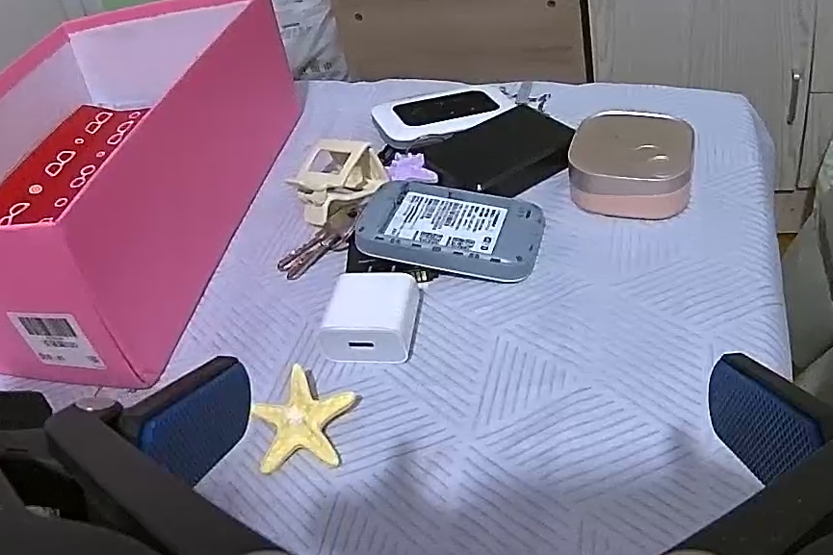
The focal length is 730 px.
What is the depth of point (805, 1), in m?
1.05
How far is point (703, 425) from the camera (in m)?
0.28
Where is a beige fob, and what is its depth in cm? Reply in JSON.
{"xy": [332, 179], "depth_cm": 42.1}
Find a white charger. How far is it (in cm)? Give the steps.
Pixel: (370, 318)
Edges: (322, 317), (418, 319)
Size in the image = √((418 − 322)² + (319 − 317)²) = 96 px
Physical size ≈ 4.6 cm
Depth = focal length × physical size ÷ size in the image = 730 × 4.6 ÷ 96 = 35.0 cm
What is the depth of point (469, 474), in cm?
28.1
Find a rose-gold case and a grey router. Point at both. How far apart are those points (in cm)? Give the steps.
Rose-gold case: pixel (631, 164), depth ≈ 39.6 cm
Grey router: pixel (453, 229), depth ≈ 39.3 cm
Difference across the image ≈ 10.5 cm
Depth difference = 39.6 − 39.3 = 0.3 cm
Straight-line distance = √(difference across the image² + depth difference²) = √(10.5² + 0.3²) = 10.5 cm
